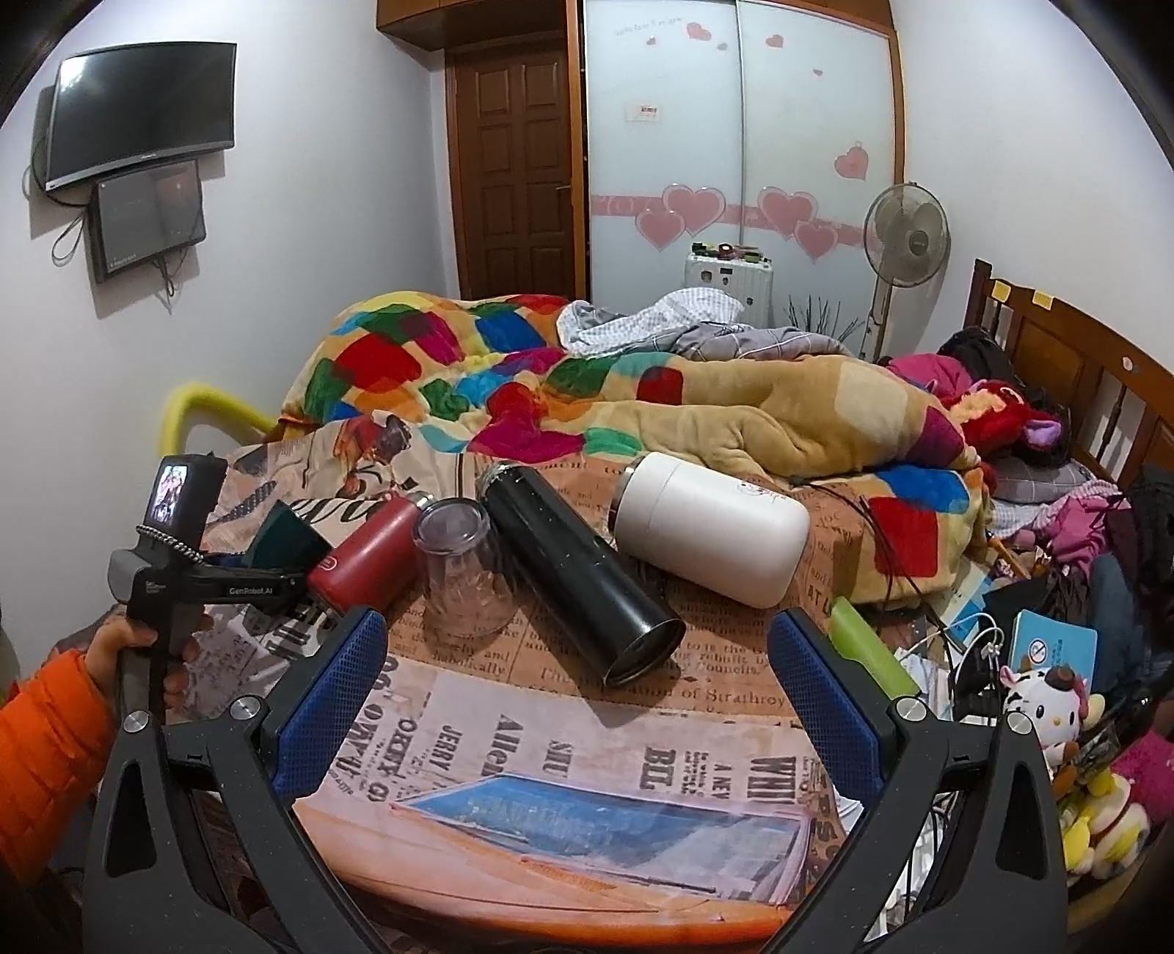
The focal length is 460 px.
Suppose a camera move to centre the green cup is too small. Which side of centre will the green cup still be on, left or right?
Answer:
left
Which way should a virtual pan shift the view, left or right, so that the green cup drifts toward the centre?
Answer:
left
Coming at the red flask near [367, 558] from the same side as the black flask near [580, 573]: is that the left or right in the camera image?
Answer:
right
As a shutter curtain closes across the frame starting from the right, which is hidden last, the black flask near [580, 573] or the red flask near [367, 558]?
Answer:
the red flask
